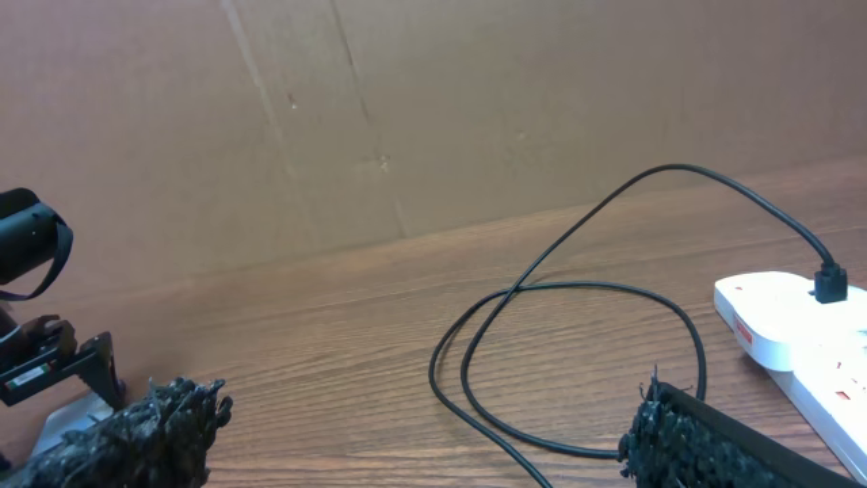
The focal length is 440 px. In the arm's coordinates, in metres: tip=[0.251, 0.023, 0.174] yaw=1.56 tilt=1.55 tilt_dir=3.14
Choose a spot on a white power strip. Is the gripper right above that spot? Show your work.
White power strip: at (802, 336)
Where the gripper would land: below the picture
Offset right in the picture: about 0.190 m
Offset up in the picture: about 0.137 m
Picture right, in the arm's axes = (cos(yaw), sin(yaw)) = (cos(1.56), sin(1.56)) = (0.011, 1.000)
Picture up, in the arm's axes = (-sin(yaw), cos(yaw)) = (-1.000, 0.011)
Move = offset right * picture right + offset up * picture up = 0.190 * (0.011, 1.000) + 0.137 * (-1.000, 0.011) = (-0.135, 0.192) m
Target = tip + move = (0.251, 0.023) + (-0.135, 0.192) = (0.116, 0.215) m
Distance to move = sqrt((-0.135)^2 + 0.192^2) = 0.235 m
Lined up (within 0.02 m)? 0.235 >= 0.02, so no
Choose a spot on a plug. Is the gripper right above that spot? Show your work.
Plug: at (832, 282)
Where the gripper would land: below the picture
Offset right in the picture: about 0.213 m
Offset up in the picture: about 0.151 m
Picture right, in the arm's axes = (cos(yaw), sin(yaw)) = (cos(1.56), sin(1.56)) = (0.011, 1.000)
Picture up, in the arm's axes = (-sin(yaw), cos(yaw)) = (-1.000, 0.011)
Move = offset right * picture right + offset up * picture up = 0.213 * (0.011, 1.000) + 0.151 * (-1.000, 0.011) = (-0.149, 0.215) m
Target = tip + move = (0.251, 0.023) + (-0.149, 0.215) = (0.102, 0.238) m
Distance to move = sqrt((-0.149)^2 + 0.215^2) = 0.262 m
Lined up (within 0.02 m)? 0.262 >= 0.02, so no
